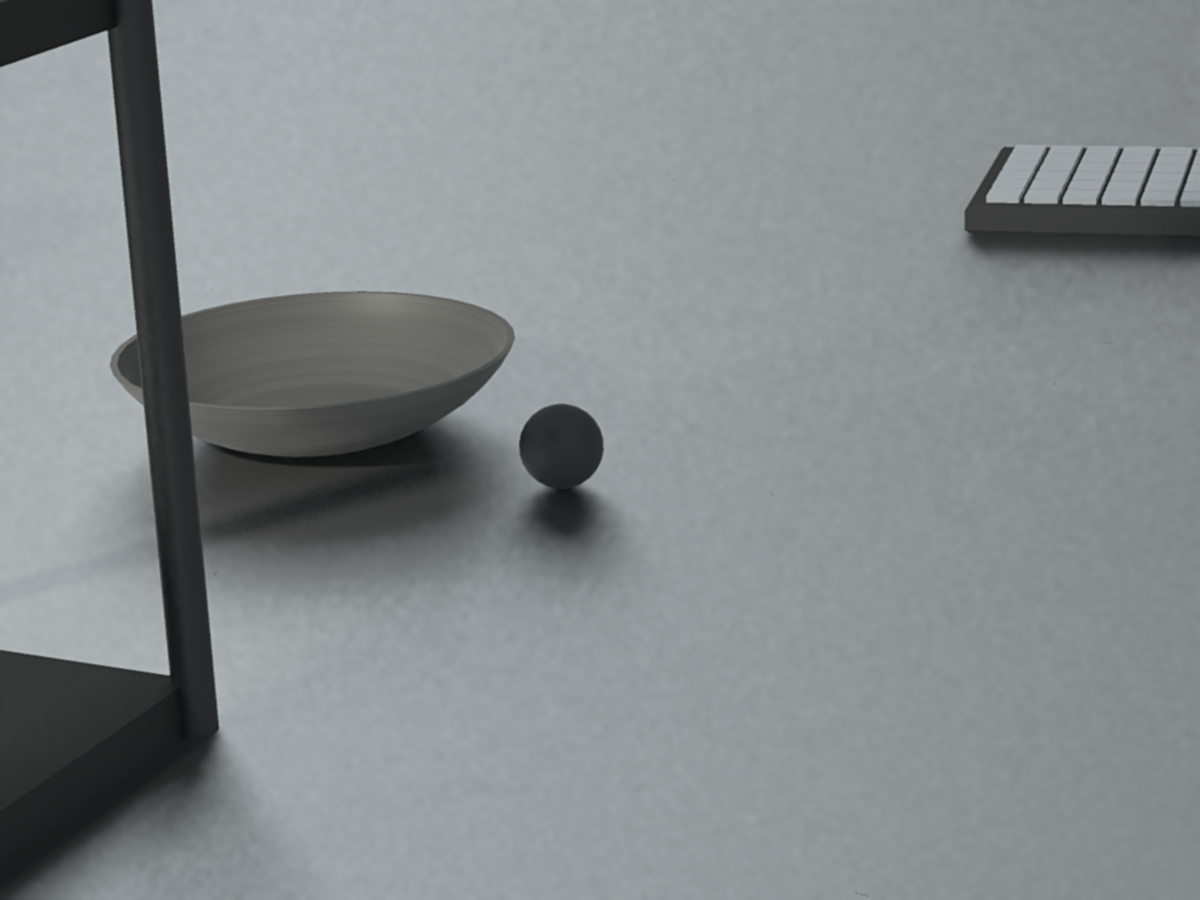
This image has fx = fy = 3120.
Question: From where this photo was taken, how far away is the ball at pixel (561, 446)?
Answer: 1.19 m

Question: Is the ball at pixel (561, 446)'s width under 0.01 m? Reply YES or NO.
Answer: NO

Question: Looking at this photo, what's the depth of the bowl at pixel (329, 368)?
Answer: 1.35 m

